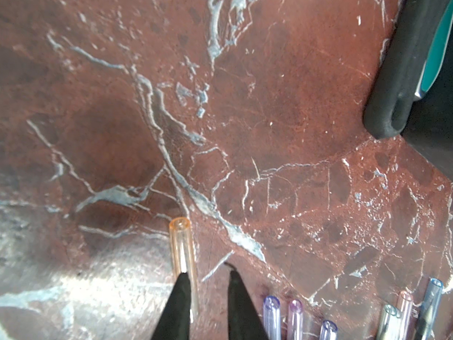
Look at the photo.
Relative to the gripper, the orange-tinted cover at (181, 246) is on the left.
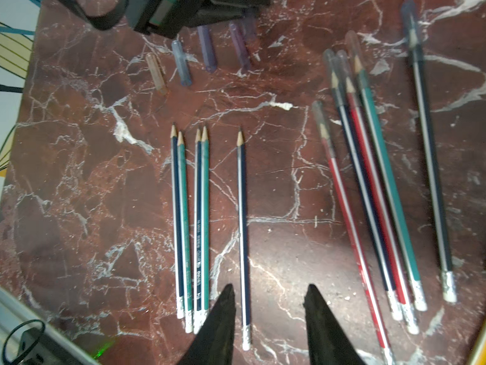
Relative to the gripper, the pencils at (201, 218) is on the left.
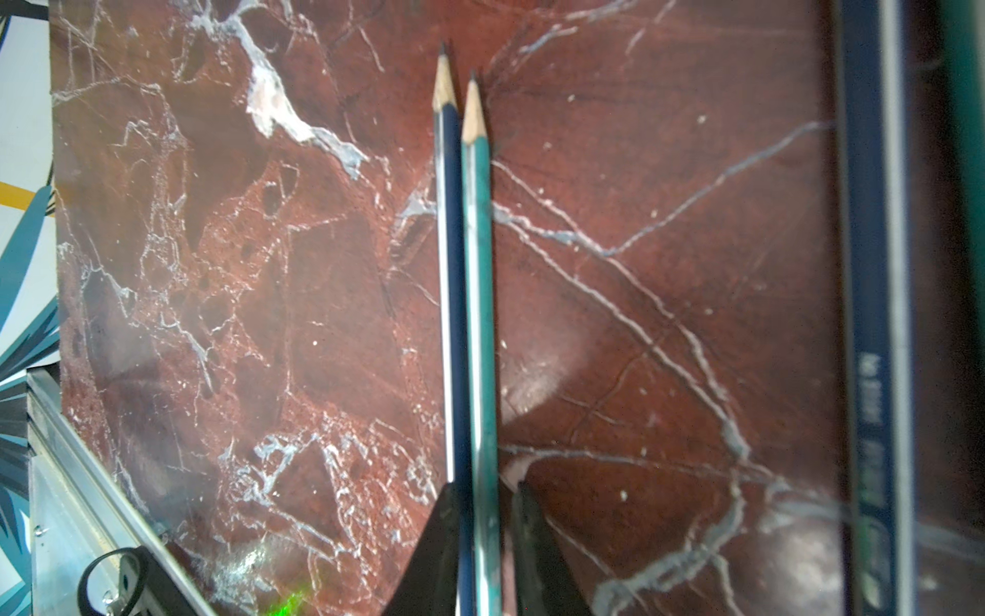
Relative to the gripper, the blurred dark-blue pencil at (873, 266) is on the right.
